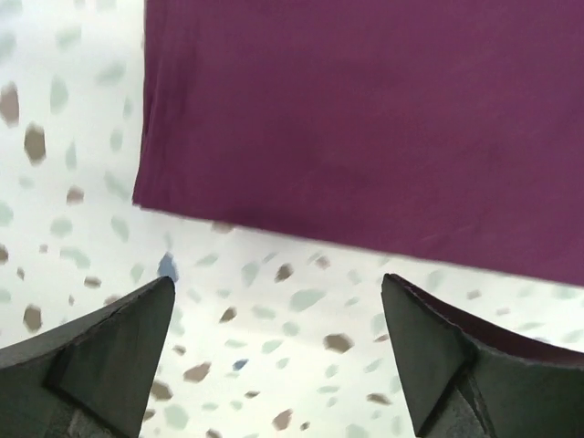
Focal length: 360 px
From this vantage point, how far off is pixel (x=42, y=386)? Reply in plain English.
About 70 millimeters from the camera.

Tell me the distance from the viewpoint to pixel (x=99, y=111). Reply in plain English.
Estimated at 195 millimeters.

Does pixel (x=26, y=156) appear deeper in the image than pixel (x=534, y=380)? Return a boolean.
True

what depth is pixel (x=133, y=253) at
Reply in plain English.
I'd say 222 millimeters.

Between pixel (x=84, y=83) and pixel (x=36, y=311), how much farther out is the latter? Reply in plain English.
Pixel (x=36, y=311) sits 46 millimeters further back.

Give an estimate of the distance between pixel (x=26, y=156) and pixel (x=84, y=83). Reply in plain English.
Estimated: 57 millimeters.

how far is it pixel (x=99, y=111) to pixel (x=534, y=380)
Reply in plain English.
approx 220 millimeters

